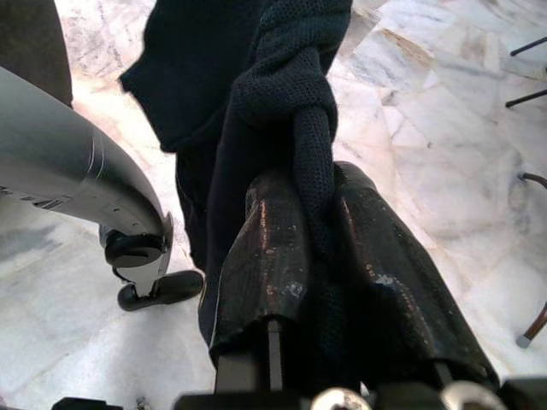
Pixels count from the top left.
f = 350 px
**What's the range from the camera to the surface at (508, 86)?**
The depth of the surface at (508, 86) is 53.7in.

**For this image, determine the depth of the surface at (313, 235).**
The picture puts the surface at (313, 235) at a depth of 2.7in.

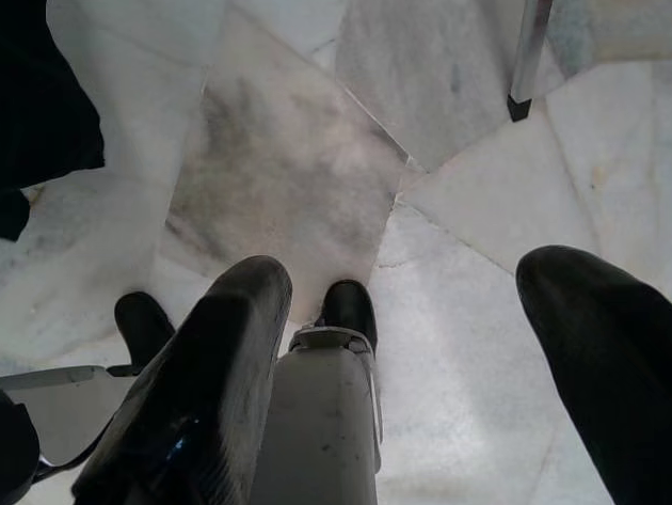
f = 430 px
**What's the range from the camera to the surface at (33, 202)?**
The depth of the surface at (33, 202) is 23.2in.

**For this image, determine the depth of the surface at (525, 483).**
The picture puts the surface at (525, 483) at a depth of 25.3in.

